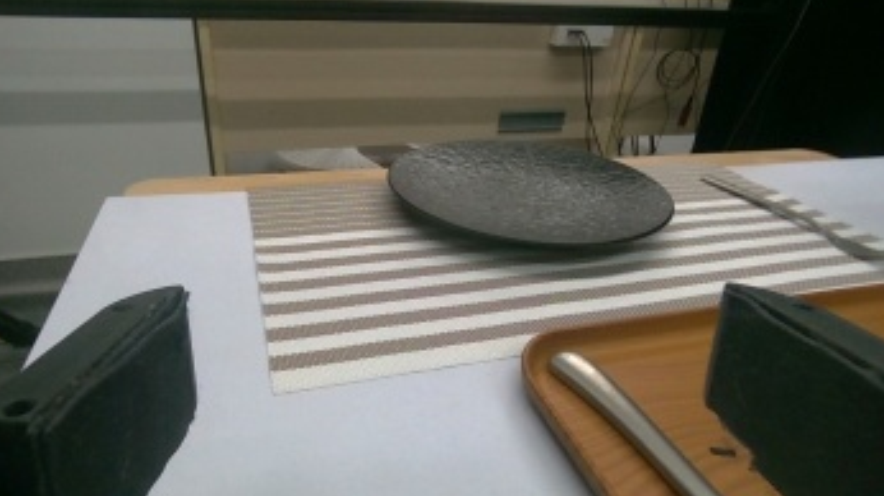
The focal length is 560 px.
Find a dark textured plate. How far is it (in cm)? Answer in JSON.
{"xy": [540, 193], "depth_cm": 43.8}
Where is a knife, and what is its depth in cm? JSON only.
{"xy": [581, 377], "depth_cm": 24.3}
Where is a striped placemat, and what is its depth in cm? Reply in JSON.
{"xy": [397, 297], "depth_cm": 30.7}
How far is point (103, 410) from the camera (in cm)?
6.7
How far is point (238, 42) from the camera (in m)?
1.313
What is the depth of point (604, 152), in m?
1.719
